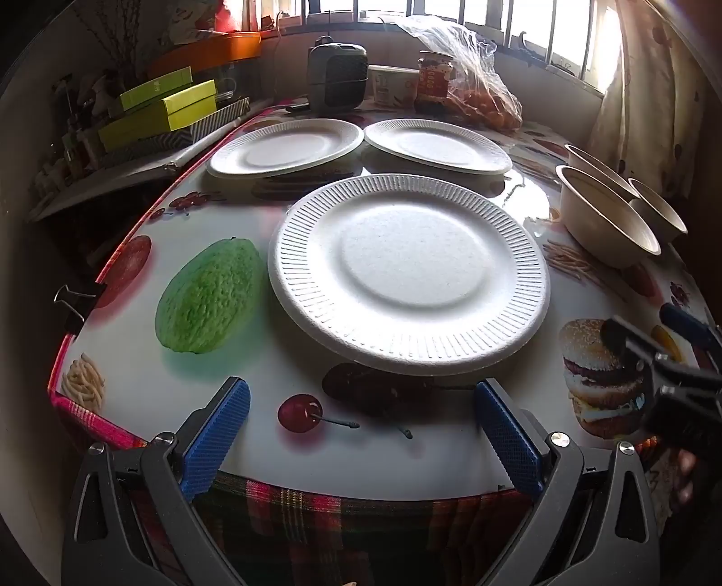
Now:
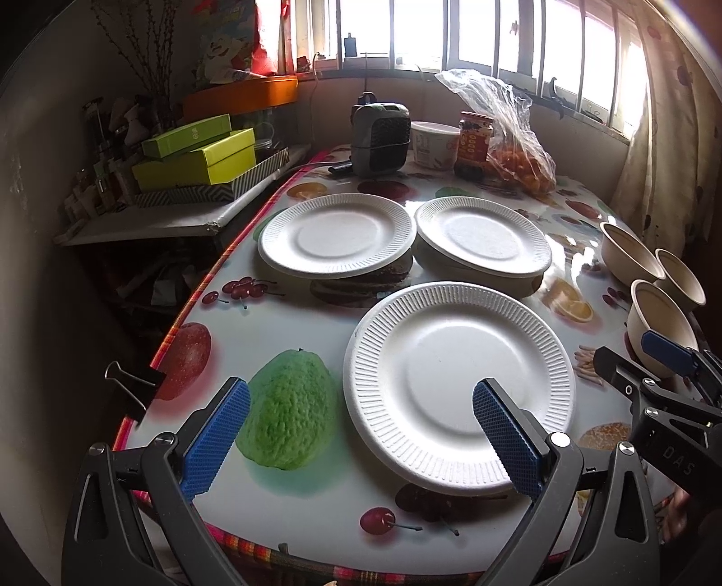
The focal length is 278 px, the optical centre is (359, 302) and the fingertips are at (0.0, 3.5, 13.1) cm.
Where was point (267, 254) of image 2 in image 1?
[213, 168]
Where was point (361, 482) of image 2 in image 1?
[279, 362]
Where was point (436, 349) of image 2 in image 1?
[377, 228]
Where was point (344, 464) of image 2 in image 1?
[261, 341]
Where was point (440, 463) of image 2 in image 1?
[382, 335]
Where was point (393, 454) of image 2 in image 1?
[323, 325]
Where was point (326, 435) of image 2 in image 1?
[246, 312]
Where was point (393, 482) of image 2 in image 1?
[319, 363]
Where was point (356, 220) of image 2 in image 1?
[305, 138]
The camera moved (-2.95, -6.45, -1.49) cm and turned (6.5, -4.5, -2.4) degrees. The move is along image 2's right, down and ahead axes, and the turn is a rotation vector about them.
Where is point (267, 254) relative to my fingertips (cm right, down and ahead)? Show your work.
Match in image 1: (213, 168)
Lens distortion: too large to triangulate
Depth by eye ~ 26.8 cm
Right of the camera ~ -9.3 cm
Down from the camera ~ -4.9 cm
From the fingertips = (right, down, depth) - fingertips = (-9.3, -4.9, 26.8) - (0.0, 3.5, 13.1) = (-9.3, -8.4, 13.7) cm
If I closed now, would that point be between the fingertips? no
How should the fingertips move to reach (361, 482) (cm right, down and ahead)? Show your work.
Match in image 1: (279, 362)
Lens distortion: too large to triangulate
Depth by eye ~ 13.9 cm
Right of the camera ~ 0.1 cm
Down from the camera ~ 10.6 cm
From the fingertips = (right, down, depth) - fingertips = (0.1, 10.6, 13.9) - (0.0, 3.5, 13.1) = (0.1, 7.1, 0.8) cm
If I closed now, would that point be between the fingertips? no
